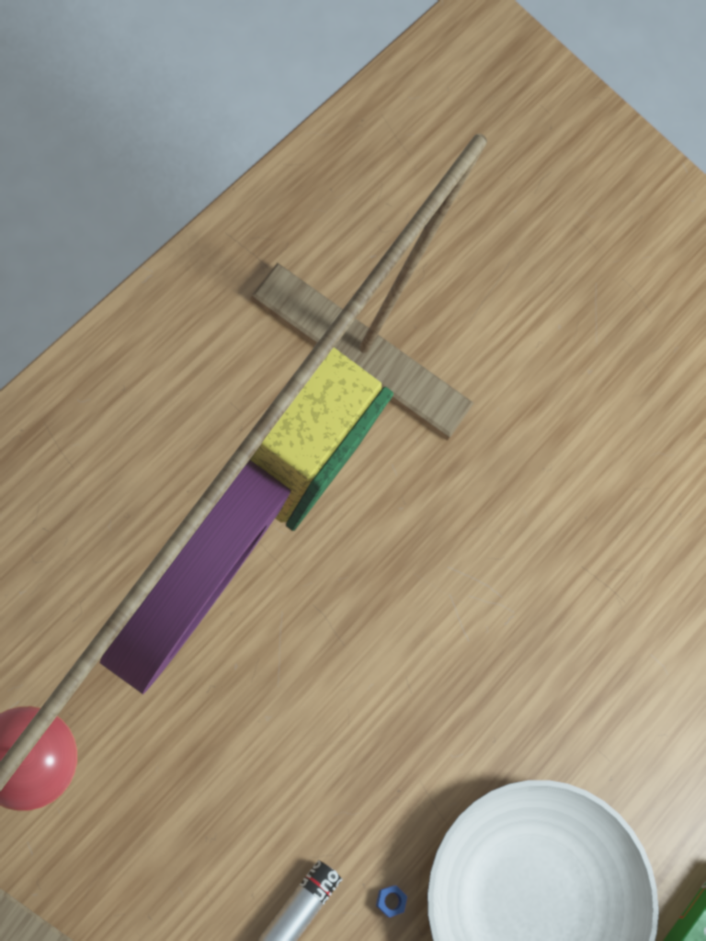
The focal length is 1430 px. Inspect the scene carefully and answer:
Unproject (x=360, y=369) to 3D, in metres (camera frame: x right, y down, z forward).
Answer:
(0.004, -0.046, 0.646)

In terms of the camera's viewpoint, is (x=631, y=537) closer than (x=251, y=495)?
No

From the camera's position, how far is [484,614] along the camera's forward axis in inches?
36.06

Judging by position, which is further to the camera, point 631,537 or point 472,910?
point 631,537

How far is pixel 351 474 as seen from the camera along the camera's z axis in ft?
3.033

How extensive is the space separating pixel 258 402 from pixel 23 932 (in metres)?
0.351

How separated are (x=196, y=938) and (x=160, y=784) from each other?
3.58 inches

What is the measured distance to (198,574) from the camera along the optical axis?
0.601m

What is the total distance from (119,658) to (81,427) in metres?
0.307

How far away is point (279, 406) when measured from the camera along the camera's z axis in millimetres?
614

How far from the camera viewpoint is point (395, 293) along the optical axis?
840 mm

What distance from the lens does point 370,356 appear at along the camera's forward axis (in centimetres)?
93.6

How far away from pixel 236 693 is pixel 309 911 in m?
0.135

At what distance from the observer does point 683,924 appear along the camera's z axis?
871mm

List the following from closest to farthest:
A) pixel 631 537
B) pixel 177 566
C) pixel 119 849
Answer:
1. pixel 177 566
2. pixel 119 849
3. pixel 631 537

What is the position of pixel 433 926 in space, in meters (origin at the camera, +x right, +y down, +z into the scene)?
(0.047, 0.265, 0.828)

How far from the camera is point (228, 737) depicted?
0.864 m
